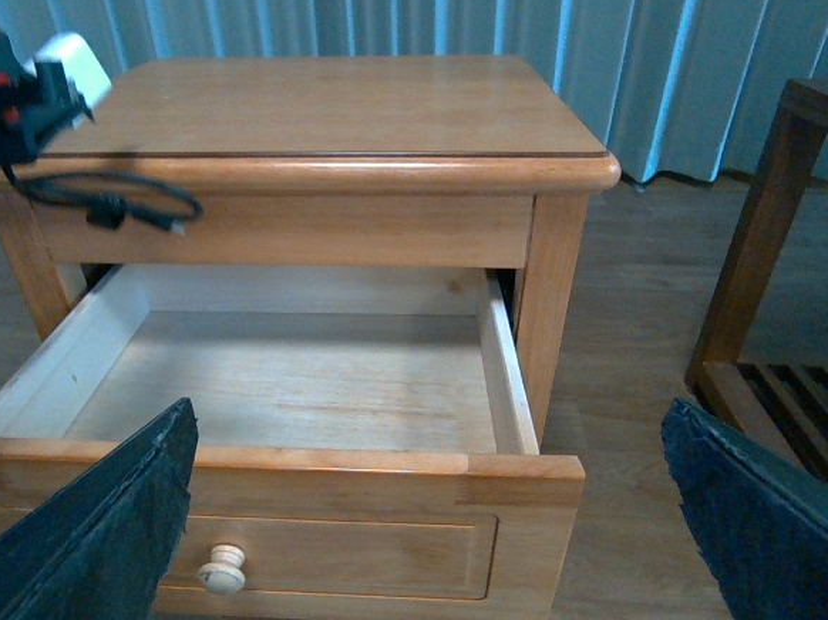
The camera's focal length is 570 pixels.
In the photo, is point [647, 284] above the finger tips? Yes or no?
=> Yes
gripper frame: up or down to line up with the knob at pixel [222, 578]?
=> Down
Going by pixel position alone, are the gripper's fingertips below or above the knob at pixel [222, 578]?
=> Above
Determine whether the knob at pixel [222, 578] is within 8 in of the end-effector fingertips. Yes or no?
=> No
